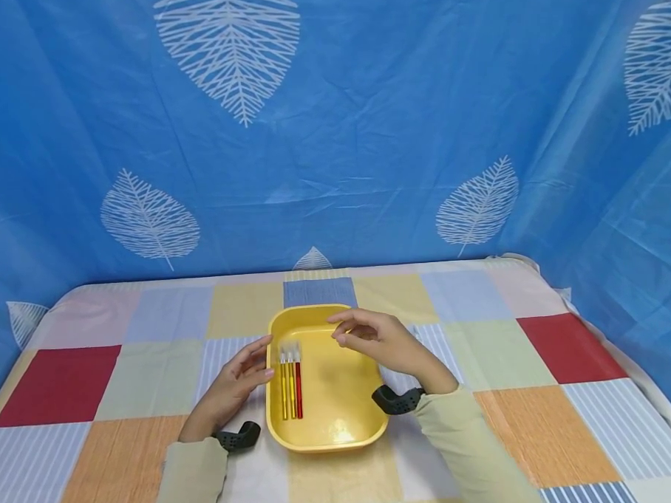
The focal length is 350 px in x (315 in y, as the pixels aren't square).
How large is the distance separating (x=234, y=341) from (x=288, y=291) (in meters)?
0.16

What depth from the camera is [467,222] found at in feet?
2.36

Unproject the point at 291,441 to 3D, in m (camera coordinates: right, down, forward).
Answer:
(-0.063, 0.300, 0.483)

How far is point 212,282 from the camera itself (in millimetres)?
706

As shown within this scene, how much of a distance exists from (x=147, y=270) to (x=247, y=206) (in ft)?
0.92

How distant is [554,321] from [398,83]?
541 mm

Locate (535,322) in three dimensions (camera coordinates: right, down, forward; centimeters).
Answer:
(36.7, 14.7, 66.4)

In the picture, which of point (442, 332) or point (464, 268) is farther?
point (464, 268)

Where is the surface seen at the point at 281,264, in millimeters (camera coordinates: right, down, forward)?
(-118, 31, 743)

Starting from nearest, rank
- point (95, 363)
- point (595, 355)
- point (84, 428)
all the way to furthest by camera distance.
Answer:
point (84, 428), point (95, 363), point (595, 355)

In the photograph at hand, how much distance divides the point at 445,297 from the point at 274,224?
0.37 meters

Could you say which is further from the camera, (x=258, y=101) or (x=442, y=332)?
(x=442, y=332)

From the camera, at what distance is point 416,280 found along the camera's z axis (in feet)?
2.43

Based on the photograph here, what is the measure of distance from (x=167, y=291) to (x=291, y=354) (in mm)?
305

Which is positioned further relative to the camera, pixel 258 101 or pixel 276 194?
pixel 276 194

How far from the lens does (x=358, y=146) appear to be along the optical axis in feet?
1.87

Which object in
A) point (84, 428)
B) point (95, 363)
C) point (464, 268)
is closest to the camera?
point (84, 428)

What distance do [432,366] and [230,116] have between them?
1.507ft

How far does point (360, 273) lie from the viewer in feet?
2.44

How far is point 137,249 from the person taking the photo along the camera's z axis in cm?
64.6

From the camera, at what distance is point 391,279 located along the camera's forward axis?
0.74 metres

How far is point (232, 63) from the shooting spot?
1.451 feet

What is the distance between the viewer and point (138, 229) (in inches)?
24.03
